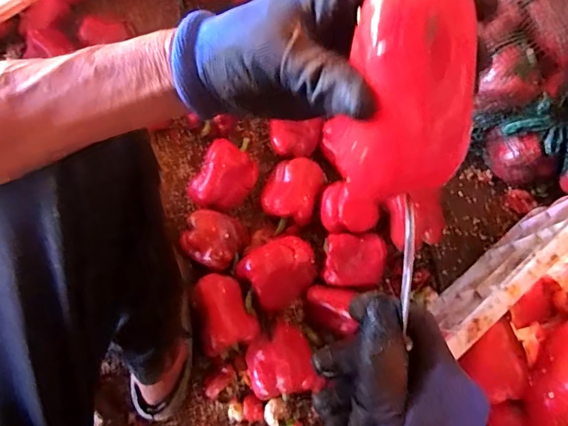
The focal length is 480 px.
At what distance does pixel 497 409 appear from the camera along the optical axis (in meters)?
0.488

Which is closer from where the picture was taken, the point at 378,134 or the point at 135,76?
the point at 378,134

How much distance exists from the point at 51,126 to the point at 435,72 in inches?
9.44

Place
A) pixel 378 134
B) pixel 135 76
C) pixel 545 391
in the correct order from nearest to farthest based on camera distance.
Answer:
1. pixel 378 134
2. pixel 135 76
3. pixel 545 391

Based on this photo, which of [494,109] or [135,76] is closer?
[135,76]

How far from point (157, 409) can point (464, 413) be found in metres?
0.526

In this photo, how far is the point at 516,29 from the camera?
2.150 ft

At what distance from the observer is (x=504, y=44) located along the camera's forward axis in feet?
2.124

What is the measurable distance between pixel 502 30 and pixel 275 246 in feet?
1.480

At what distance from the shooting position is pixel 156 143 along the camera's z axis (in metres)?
0.906

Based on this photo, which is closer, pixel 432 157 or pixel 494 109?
pixel 432 157

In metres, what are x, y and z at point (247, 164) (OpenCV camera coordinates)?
(-0.060, -0.084, 0.806)

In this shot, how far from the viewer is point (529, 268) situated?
1.449ft

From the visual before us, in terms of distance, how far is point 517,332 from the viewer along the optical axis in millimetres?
492

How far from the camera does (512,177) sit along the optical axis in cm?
76.7

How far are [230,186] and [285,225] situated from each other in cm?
11.1

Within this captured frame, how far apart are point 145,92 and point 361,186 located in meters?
0.150

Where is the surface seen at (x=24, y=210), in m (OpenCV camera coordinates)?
(-0.195, -0.003, 0.367)

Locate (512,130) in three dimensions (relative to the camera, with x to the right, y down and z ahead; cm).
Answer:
(35.1, -12.8, 72.4)

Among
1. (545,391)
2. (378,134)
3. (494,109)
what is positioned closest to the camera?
(378,134)

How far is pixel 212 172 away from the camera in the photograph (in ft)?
2.573

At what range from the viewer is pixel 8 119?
30.8 cm

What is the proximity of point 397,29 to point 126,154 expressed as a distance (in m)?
0.239
